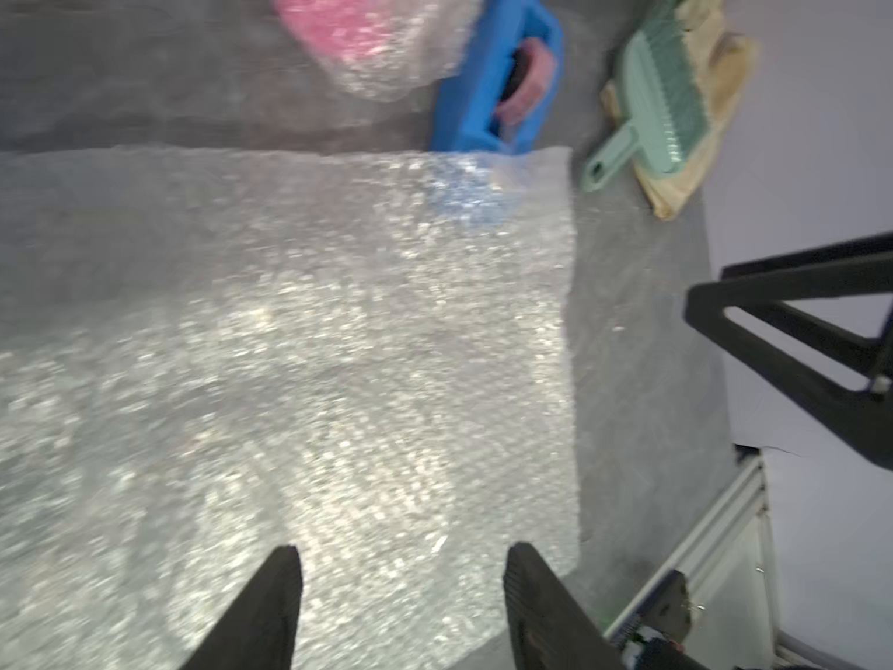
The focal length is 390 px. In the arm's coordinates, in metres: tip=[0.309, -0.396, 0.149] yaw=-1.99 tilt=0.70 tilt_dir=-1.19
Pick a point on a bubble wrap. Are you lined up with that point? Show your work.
Bubble wrap: at (170, 361)
Spot straight below the gripper: (271, 451)
Gap right in the picture: about -0.046 m
Gap up in the picture: about 0.045 m
Picture right, in the arm's axes = (cos(yaw), sin(yaw)) = (cos(-1.99), sin(-1.99)) = (-0.407, -0.913)
Picture up, in the arm's axes = (-sin(yaw), cos(yaw)) = (0.913, -0.407)
Move = gap right * picture right + gap up * picture up = -0.046 * (-0.407, -0.913) + 0.045 * (0.913, -0.407) = (0.060, 0.024) m
New position = tip + move = (0.309, -0.396) + (0.060, 0.024) = (0.369, -0.372) m
Distance to move = sqrt(0.060^2 + 0.024^2) = 0.065 m
Lined up (within 0.02 m)? 0.065 >= 0.02, so no
